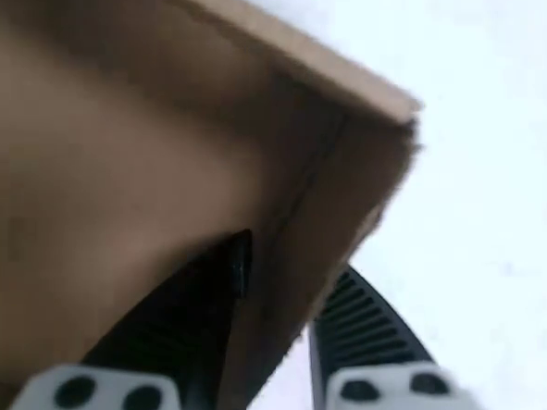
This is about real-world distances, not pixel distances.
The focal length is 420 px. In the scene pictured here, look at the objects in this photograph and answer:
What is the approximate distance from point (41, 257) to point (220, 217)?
0.060 m

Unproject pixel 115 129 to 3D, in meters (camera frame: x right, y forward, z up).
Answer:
(-0.046, 0.124, 0.022)

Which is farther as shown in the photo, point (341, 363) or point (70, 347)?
point (70, 347)

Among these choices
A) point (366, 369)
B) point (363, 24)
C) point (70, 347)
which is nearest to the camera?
point (366, 369)

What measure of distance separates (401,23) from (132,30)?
0.073m

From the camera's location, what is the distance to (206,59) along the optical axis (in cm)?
11.8

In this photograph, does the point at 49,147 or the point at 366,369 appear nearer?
the point at 366,369

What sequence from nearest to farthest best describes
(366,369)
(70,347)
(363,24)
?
(366,369) < (363,24) < (70,347)

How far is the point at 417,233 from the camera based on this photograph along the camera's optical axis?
0.127m

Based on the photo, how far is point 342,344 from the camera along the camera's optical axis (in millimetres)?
90

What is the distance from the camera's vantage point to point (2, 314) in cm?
14.3

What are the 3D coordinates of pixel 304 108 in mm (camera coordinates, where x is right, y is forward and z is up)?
(9, 121, 28)

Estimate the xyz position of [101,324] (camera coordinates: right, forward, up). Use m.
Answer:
(-0.059, 0.145, -0.041)

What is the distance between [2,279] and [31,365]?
1.31 inches

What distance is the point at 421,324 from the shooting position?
135 millimetres

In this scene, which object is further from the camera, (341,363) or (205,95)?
(205,95)

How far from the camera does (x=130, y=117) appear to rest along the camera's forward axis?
0.123 m

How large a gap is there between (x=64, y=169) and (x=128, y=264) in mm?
35

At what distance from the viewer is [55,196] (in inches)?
5.15

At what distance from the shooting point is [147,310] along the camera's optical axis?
0.099 metres

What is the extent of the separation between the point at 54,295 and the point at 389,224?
112mm

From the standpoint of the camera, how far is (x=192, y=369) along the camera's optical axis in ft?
0.276
